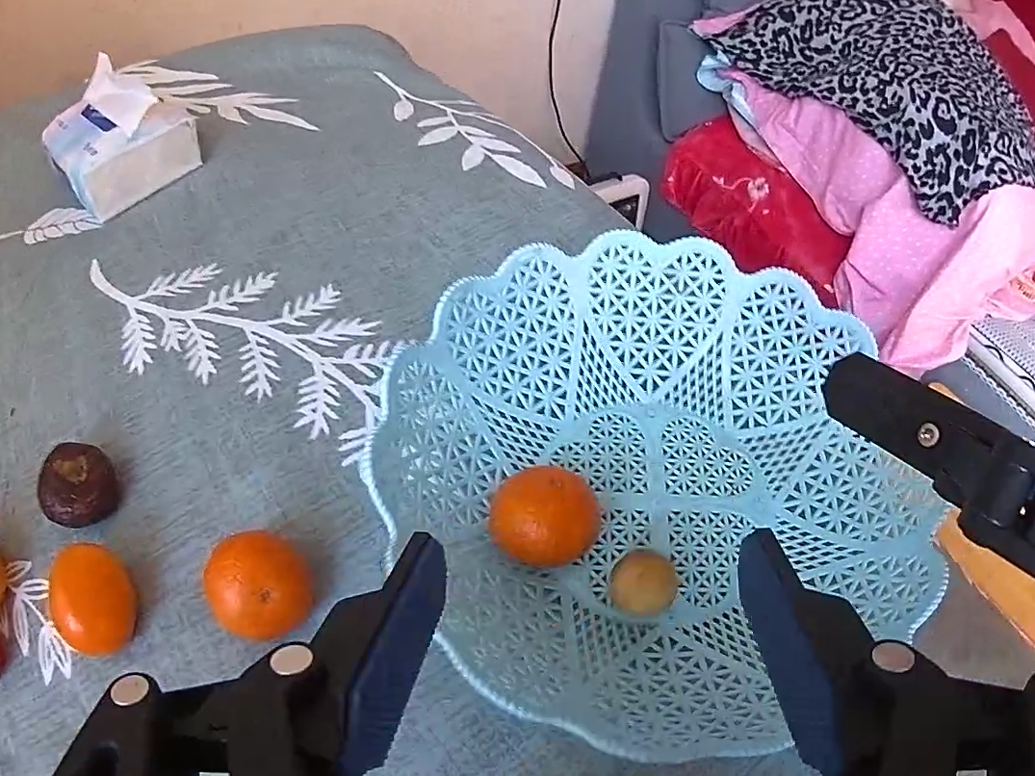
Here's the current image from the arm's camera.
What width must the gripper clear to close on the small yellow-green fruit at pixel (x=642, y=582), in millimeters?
About 26 mm
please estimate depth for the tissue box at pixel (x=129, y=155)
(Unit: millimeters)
About 276 mm
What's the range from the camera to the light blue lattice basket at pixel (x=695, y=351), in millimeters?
About 282 mm
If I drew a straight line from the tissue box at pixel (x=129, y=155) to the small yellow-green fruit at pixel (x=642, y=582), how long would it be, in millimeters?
About 394 mm
